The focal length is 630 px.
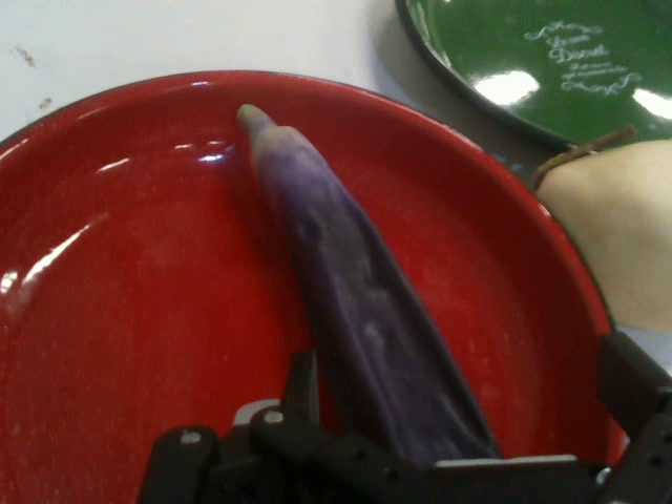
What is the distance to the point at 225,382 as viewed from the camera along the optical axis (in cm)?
23.0

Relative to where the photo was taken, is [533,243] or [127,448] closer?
[127,448]

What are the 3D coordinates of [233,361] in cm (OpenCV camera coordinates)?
(-3.8, 4.1, 23.4)

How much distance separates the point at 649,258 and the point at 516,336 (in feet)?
0.183

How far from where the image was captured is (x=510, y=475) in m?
0.107

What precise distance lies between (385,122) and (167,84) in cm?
9.5

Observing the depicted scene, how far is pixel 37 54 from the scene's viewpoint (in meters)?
0.313

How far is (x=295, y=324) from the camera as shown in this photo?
0.246 meters

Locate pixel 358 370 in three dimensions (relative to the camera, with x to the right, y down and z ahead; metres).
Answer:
(0.007, 0.038, 0.203)

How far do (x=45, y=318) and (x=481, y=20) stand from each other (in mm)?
288

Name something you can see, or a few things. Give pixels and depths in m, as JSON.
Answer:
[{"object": "plate", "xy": [106, 316], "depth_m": 0.238}]

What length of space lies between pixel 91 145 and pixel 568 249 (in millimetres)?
193

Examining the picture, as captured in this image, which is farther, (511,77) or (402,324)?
(511,77)

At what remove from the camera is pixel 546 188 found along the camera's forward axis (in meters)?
0.263

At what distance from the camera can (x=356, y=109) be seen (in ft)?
0.923

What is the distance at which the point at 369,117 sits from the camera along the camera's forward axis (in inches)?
11.09

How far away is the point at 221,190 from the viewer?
0.909 ft

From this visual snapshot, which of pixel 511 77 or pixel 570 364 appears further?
pixel 511 77
